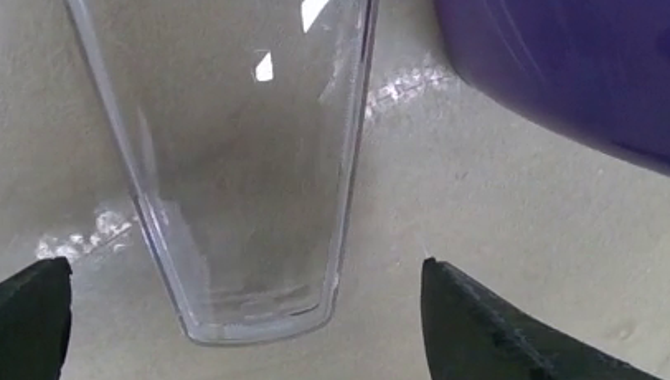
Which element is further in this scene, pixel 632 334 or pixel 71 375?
pixel 632 334

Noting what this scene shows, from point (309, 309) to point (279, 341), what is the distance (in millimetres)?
12

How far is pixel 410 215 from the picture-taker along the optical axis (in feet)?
0.59

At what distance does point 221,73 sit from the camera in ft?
0.51

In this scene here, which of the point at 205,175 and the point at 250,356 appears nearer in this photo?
the point at 205,175

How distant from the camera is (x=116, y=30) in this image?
0.15 meters

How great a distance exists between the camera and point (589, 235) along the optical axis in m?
0.19

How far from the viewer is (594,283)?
0.659 feet

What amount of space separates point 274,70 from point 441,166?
4.8cm

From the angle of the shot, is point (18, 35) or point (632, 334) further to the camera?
point (632, 334)

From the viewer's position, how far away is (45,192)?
0.16 meters

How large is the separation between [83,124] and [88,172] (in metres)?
0.01

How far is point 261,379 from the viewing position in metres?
0.19

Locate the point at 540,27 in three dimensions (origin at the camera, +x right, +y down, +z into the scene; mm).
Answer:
(46, -37, 161)

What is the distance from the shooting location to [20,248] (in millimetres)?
162

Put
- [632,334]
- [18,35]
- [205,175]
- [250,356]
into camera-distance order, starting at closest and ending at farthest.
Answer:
[18,35], [205,175], [250,356], [632,334]

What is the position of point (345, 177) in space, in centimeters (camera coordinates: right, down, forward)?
(0.2, -0.3, 17.2)

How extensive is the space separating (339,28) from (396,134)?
0.03m

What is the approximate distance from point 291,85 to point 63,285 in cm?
6.5

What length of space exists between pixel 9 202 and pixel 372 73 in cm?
8.8

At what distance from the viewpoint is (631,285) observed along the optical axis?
20.3cm

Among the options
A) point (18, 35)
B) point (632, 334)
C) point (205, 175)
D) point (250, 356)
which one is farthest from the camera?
point (632, 334)

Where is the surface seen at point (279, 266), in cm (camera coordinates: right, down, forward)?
(-1.4, 1.9, 17.8)
